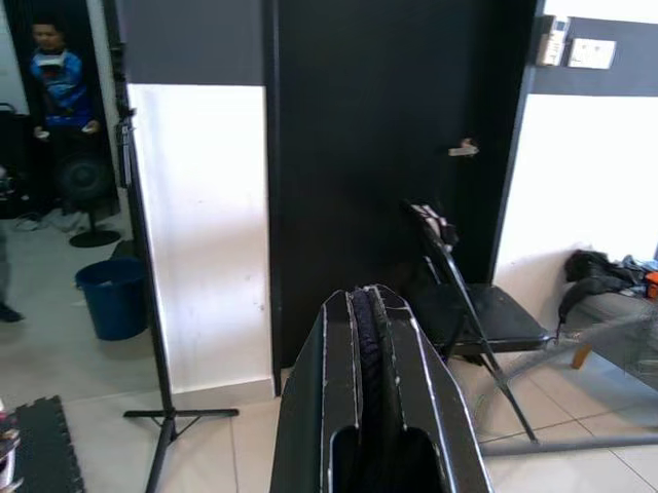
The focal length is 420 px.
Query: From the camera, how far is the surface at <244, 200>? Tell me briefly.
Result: Roughly 1073 mm.
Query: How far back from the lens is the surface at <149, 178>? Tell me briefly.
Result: Estimated at 976 mm.
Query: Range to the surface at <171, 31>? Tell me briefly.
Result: That's 905 mm.
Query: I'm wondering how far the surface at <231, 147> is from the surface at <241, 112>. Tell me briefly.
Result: About 87 mm apart.
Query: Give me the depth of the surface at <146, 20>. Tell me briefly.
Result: Approximately 881 mm.
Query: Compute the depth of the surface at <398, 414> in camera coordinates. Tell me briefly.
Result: Estimated at 67 mm.
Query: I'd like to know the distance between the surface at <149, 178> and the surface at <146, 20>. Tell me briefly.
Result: 339 mm
